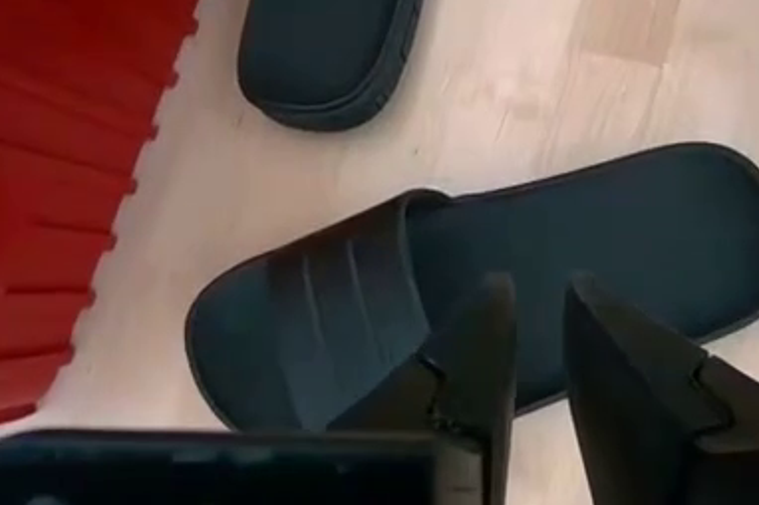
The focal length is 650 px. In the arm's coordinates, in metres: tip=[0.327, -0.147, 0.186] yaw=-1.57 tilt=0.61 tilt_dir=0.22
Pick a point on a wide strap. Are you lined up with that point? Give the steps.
Wide strap: pixel (344, 299)
Spot straight below the gripper: (546, 332)
Offset right in the image: about -0.077 m
Offset up in the image: about 0.011 m
Image right, in the arm's axes = (cos(yaw), sin(yaw)) = (cos(-1.57), sin(-1.57)) = (0.001, -1.000)
Image up, in the arm's axes = (-sin(yaw), cos(yaw)) = (1.000, 0.001)
Move = offset right * image right + offset up * image up = -0.077 * (0.001, -1.000) + 0.011 * (1.000, 0.001) = (0.011, 0.077) m
Target = tip + move = (0.327, -0.147) + (0.011, 0.077) = (0.338, -0.070) m
Length of the move = sqrt(0.011^2 + 0.077^2) = 0.078 m
Lined up (within 0.02 m)? 0.078 >= 0.02, so no
